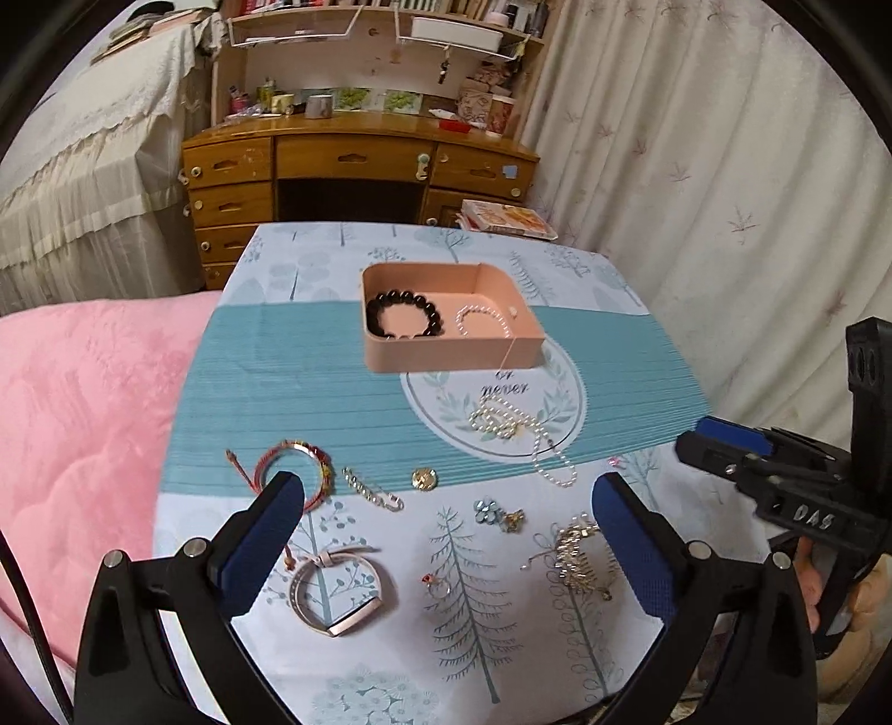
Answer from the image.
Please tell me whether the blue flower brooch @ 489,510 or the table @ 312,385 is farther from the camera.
table
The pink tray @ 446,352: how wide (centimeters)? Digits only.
18.1
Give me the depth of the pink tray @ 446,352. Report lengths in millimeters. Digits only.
323
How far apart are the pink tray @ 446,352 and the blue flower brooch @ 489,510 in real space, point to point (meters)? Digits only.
0.149
